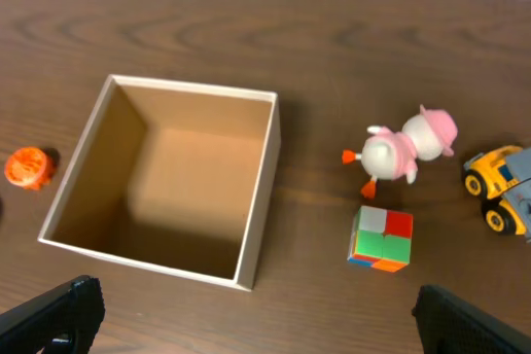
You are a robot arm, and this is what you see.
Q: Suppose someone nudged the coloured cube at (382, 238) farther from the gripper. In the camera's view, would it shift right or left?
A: right
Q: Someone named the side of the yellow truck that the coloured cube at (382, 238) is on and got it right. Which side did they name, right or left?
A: left
